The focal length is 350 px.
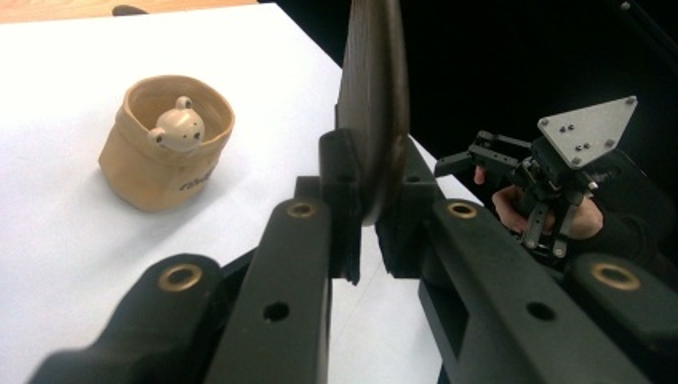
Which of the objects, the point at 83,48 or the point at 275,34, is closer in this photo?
the point at 83,48

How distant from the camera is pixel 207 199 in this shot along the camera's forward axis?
1.010ft

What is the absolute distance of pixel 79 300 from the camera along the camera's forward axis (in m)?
0.22

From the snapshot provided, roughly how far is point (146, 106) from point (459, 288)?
261mm

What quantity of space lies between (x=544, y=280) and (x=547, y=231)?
30.9cm

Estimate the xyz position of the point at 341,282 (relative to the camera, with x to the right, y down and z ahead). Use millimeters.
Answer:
(2, 88, 338)

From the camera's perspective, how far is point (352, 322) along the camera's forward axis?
1.050 ft

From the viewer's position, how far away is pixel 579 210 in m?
0.35

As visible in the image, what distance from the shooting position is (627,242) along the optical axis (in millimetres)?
378

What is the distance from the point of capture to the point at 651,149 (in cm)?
105.8

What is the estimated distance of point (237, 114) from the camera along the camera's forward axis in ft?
1.28

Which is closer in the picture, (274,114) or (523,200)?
(523,200)

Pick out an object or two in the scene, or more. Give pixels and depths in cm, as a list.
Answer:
- small bear (176, 127): 20.9 cm

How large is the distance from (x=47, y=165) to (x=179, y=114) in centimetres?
12.4

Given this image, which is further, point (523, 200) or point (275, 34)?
point (275, 34)

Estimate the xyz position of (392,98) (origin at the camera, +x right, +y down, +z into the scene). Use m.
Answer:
(0.011, -0.020, 0.073)

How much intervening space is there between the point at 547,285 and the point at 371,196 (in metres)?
0.04

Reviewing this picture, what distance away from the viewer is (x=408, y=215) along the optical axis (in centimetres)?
8.6
